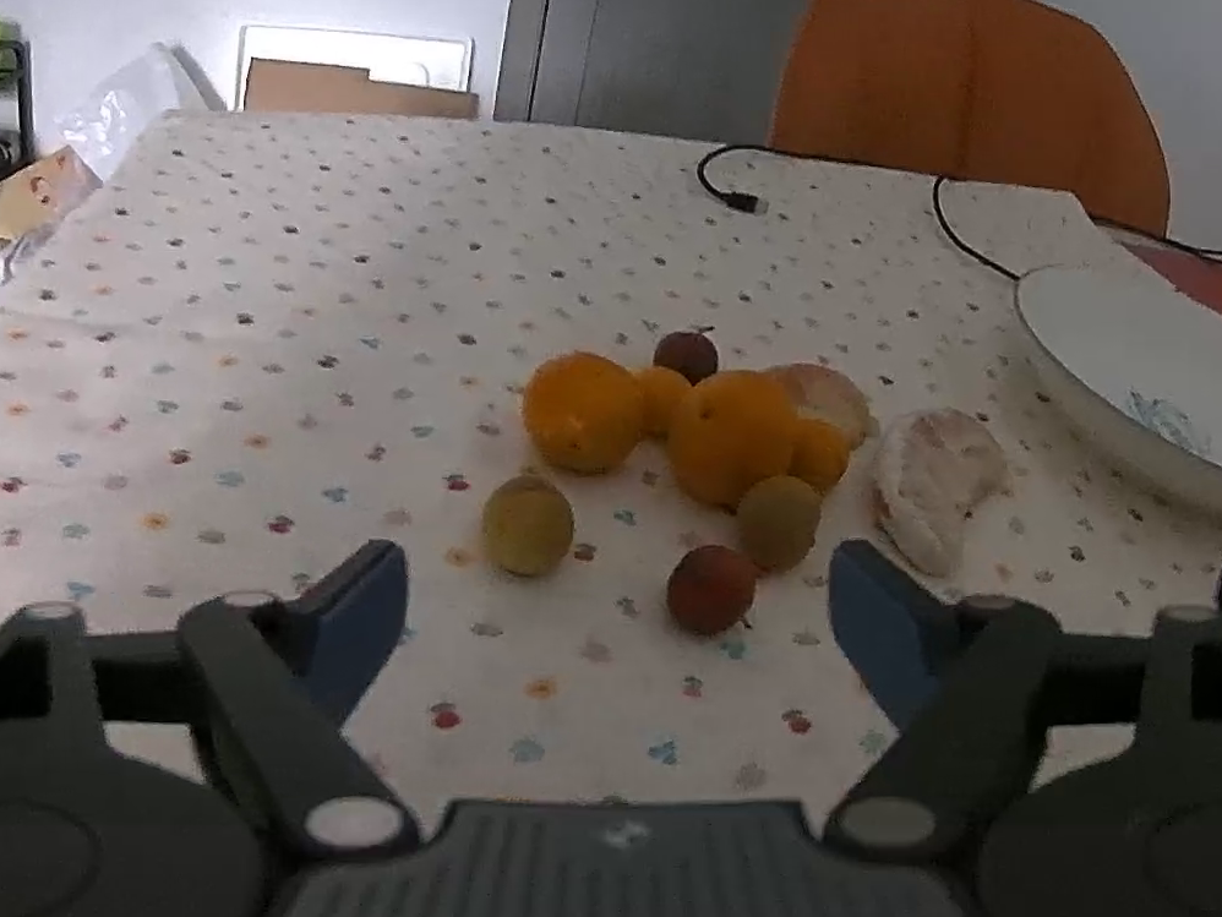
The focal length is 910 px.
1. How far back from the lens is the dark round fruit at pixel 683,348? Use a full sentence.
Along the camera's viewing axis, the dark round fruit at pixel 683,348 is 13.7 inches out.
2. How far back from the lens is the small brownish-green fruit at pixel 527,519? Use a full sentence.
Along the camera's viewing axis, the small brownish-green fruit at pixel 527,519 is 9.7 inches out.
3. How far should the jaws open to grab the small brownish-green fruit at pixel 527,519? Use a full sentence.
The estimated width of the small brownish-green fruit at pixel 527,519 is 1.0 inches.
